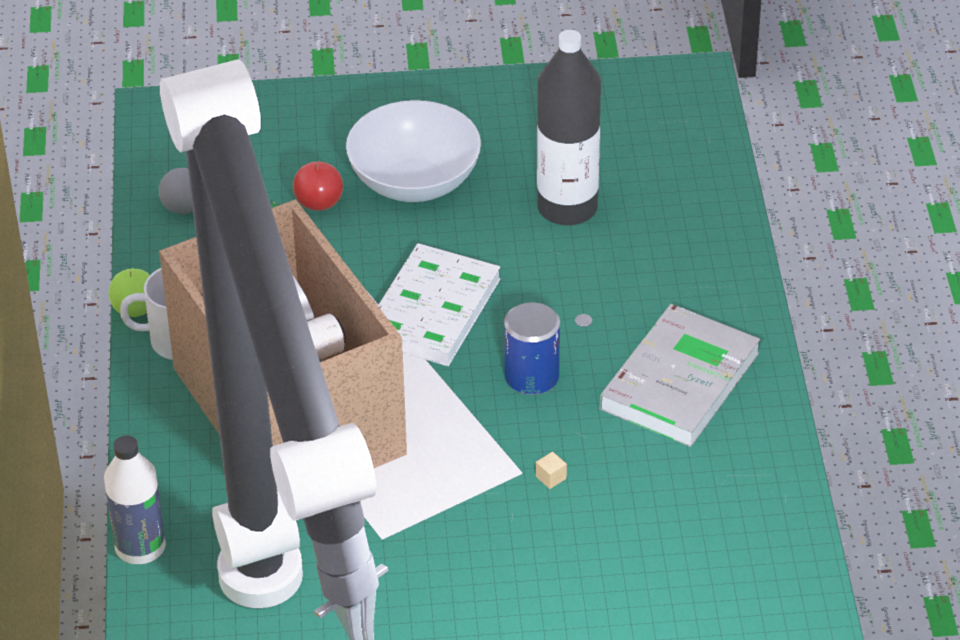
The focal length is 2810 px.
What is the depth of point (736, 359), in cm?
380.0
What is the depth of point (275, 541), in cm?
347.7
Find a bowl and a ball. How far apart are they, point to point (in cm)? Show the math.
Bowl: pixel (413, 150), depth ≈ 414.4 cm
Ball: pixel (176, 191), depth ≈ 401.4 cm
Offset across the image ≈ 34.2 cm
Depth offset = 414.4 − 401.4 = 13.0 cm
Straight-line distance = √(offset across the image² + depth offset²) = √(34.2² + 13.0²) = 36.6 cm
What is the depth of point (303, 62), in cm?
572.0
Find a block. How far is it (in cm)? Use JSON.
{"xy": [551, 470], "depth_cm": 366.0}
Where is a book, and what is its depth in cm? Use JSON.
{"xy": [437, 301], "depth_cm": 389.0}
